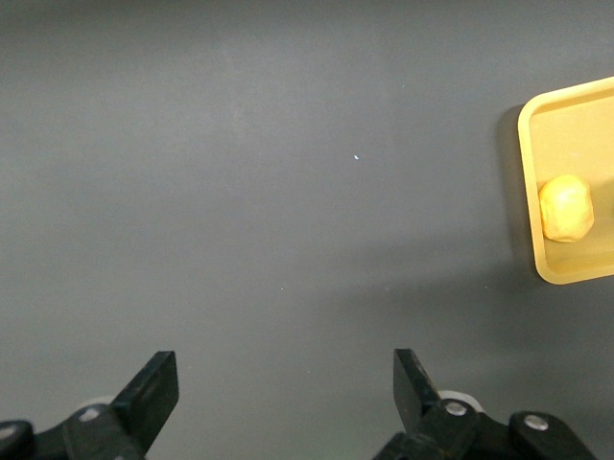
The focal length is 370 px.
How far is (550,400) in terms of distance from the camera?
0.578 meters

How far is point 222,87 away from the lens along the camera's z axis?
514 mm

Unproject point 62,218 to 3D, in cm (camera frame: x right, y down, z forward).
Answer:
(-37.6, -2.3, 56.1)

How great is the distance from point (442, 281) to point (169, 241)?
414 mm

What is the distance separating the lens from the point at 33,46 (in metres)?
0.516

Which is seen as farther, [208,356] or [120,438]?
[208,356]

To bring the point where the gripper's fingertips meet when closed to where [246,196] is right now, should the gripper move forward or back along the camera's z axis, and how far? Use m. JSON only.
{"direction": "forward", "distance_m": 0.377}

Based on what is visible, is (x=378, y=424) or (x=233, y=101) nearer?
(x=233, y=101)

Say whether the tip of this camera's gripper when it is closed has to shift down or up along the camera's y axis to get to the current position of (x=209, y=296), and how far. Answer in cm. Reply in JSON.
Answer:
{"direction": "down", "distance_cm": 3.4}

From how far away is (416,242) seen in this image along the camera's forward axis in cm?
54.3

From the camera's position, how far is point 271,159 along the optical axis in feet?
1.739

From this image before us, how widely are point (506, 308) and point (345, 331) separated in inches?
9.57

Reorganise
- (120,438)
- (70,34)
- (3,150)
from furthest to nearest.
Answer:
1. (3,150)
2. (70,34)
3. (120,438)

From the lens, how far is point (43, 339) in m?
0.602

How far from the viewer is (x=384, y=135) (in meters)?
0.517

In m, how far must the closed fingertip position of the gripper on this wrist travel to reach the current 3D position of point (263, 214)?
0.396

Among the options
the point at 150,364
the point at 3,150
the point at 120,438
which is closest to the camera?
the point at 120,438

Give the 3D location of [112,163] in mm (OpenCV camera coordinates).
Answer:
(-289, -104, 542)

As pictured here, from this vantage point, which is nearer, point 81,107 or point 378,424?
point 81,107

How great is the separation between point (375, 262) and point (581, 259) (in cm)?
29.7

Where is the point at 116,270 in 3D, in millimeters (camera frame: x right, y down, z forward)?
(-300, 57, 573)

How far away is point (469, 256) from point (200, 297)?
16.11 inches

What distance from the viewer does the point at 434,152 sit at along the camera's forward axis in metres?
0.518

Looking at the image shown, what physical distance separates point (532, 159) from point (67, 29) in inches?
25.89

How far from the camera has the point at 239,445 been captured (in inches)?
24.43

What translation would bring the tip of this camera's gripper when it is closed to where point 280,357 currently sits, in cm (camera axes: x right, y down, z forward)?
(-3.6, 13.4, 42.3)

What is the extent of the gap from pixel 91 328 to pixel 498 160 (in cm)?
67.0
